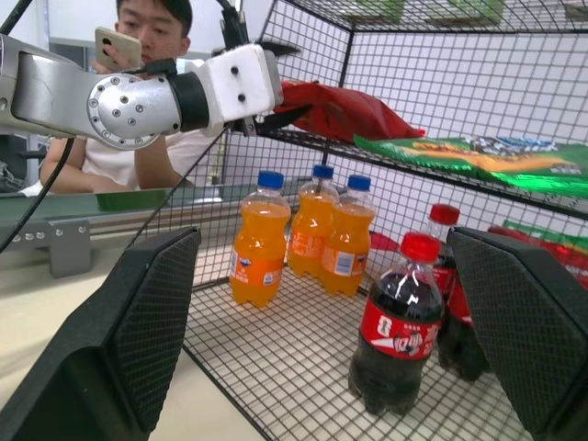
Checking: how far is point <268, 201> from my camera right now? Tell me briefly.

Measured from the camera, point <268, 201> is 39.6 cm away.

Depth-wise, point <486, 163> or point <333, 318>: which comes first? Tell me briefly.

Depth-wise, of point <486, 163> and point <333, 318>, the nearer is point <486, 163>.

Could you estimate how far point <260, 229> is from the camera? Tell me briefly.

The distance from the camera to point <260, 229> is 39.7 cm.

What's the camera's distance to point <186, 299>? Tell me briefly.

The camera sees point <186, 299> at a depth of 8.9 cm.

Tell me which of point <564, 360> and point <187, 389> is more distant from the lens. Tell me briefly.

Measured from the camera, the farther of point <564, 360> and point <187, 389> is point <187, 389>.

